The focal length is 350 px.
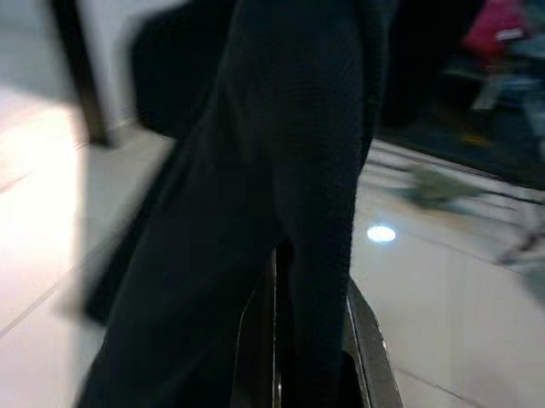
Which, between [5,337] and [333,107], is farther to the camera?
[5,337]

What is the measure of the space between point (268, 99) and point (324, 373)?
0.056 metres

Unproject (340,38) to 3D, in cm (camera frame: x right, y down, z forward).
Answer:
(1.2, -3.1, 6.7)

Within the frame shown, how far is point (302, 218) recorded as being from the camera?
67mm

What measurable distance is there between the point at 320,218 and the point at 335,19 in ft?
0.128

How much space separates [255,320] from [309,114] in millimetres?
42

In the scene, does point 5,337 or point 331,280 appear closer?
point 331,280

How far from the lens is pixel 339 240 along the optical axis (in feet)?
0.216

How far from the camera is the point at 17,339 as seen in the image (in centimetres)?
84.0

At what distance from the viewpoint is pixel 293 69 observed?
0.070m

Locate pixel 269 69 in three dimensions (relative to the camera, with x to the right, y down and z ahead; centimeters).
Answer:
(-0.2, -2.9, 7.5)

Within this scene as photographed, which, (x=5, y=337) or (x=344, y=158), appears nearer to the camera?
(x=344, y=158)

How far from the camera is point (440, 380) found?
0.870 m

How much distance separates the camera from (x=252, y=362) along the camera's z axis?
0.064 m

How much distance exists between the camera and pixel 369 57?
69 mm

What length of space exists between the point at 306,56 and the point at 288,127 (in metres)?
0.014

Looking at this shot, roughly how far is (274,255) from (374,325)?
26 mm

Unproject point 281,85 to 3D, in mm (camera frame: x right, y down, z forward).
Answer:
(1, -24, 72)

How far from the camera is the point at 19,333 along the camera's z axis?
2.783 ft

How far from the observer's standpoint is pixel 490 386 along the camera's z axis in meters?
0.872

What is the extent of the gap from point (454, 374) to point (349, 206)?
1.024m
